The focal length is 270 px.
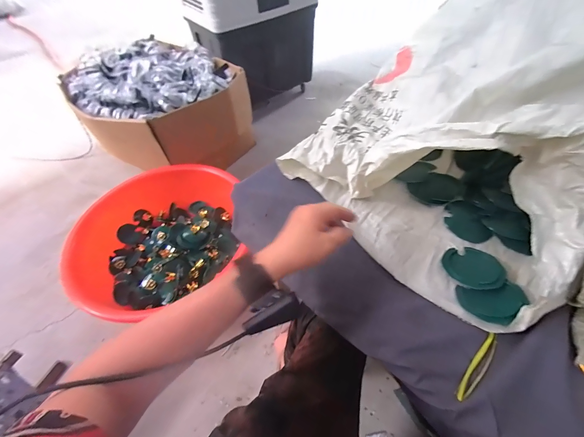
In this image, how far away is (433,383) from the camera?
1.038ft

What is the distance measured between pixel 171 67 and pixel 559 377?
133.9 centimetres

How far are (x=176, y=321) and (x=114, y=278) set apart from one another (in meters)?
0.807

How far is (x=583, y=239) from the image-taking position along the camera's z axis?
305mm

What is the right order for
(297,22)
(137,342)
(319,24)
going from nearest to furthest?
(137,342)
(297,22)
(319,24)

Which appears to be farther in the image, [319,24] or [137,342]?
[319,24]

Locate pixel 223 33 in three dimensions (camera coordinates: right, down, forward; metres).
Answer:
(-0.287, -0.772, 1.144)

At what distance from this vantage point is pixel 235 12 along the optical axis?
112.4cm

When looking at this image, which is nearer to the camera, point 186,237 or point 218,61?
point 186,237

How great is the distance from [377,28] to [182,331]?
8.951 feet

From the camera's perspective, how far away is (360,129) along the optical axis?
58.1cm

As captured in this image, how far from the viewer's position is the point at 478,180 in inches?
17.82

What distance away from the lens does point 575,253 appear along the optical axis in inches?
11.91

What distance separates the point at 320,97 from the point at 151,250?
1.266m

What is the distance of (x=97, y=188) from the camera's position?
1409 mm

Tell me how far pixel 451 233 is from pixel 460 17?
0.475 meters

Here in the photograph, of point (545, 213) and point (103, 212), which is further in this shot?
point (103, 212)

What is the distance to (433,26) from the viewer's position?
23.70 inches

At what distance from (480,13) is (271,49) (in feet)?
3.336

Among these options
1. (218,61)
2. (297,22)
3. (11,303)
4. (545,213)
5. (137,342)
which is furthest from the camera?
(297,22)

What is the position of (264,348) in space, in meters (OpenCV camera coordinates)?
(-0.080, 0.384, 0.806)

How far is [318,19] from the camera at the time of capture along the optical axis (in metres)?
2.180

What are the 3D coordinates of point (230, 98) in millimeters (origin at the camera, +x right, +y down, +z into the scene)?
(-235, -459, 1050)
